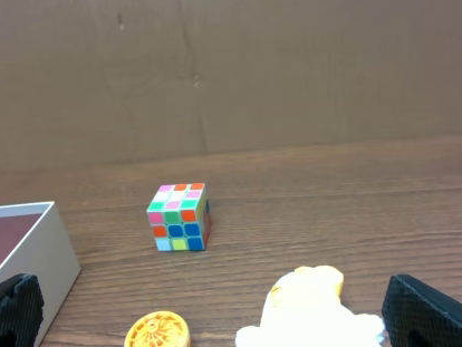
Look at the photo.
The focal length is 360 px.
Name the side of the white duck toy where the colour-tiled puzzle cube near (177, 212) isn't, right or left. Right.
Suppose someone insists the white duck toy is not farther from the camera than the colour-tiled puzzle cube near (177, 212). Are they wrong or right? Right.
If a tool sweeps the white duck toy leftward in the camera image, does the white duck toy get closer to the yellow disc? Yes.
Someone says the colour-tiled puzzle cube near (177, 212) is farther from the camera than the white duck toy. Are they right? Yes.
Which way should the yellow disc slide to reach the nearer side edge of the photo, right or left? Left.
